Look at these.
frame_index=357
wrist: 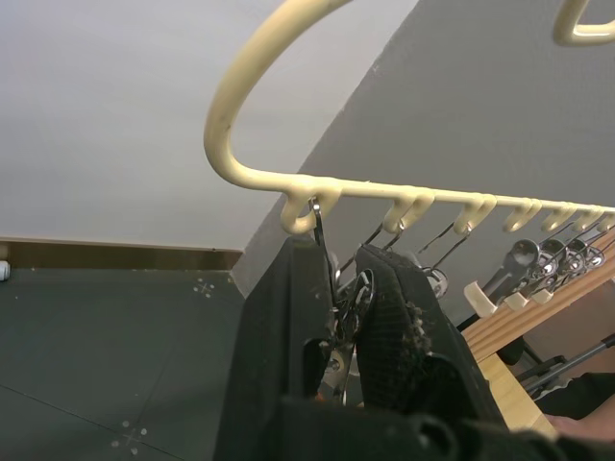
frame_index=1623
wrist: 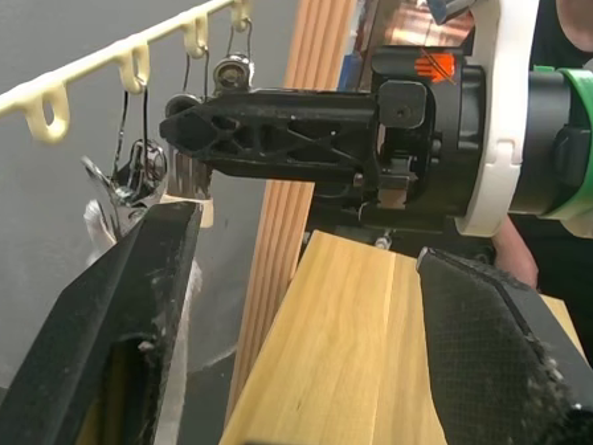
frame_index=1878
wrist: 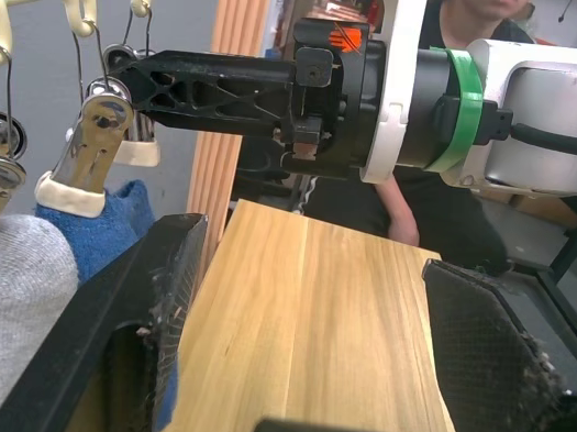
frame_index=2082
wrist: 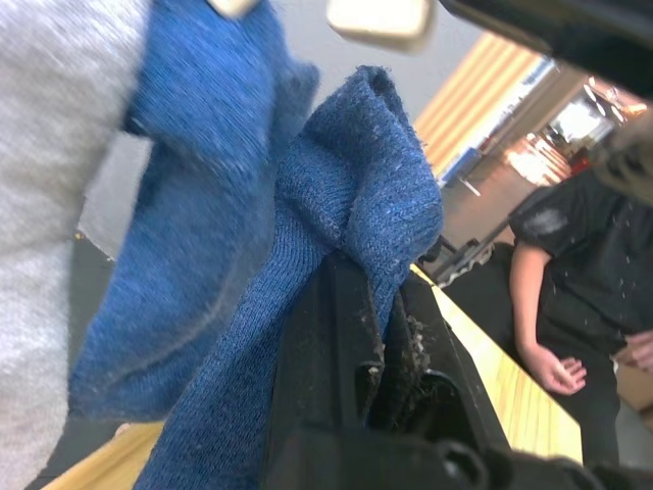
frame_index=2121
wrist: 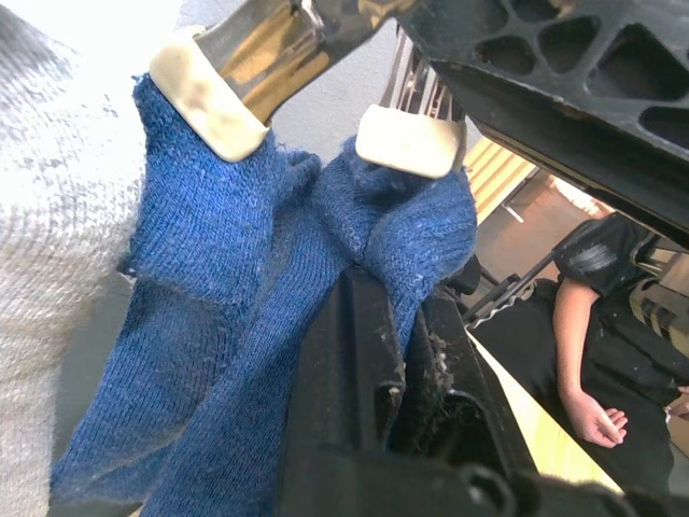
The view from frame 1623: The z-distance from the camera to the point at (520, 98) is 6 inches.
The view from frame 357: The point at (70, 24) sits 21 inches from the camera.
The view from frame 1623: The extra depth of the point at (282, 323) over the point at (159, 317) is 15 inches.
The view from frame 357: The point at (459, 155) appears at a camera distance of 26 inches.
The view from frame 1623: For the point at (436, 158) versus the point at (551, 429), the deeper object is the point at (436, 158).
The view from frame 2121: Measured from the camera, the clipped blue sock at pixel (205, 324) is 3 inches away.
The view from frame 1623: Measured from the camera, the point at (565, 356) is 3 inches away.
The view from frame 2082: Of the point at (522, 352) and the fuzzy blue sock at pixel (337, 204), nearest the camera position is the fuzzy blue sock at pixel (337, 204).
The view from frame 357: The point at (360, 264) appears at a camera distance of 4 inches.
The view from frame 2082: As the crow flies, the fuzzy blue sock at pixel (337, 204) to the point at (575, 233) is 37 inches.
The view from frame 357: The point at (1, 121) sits 23 inches from the camera.
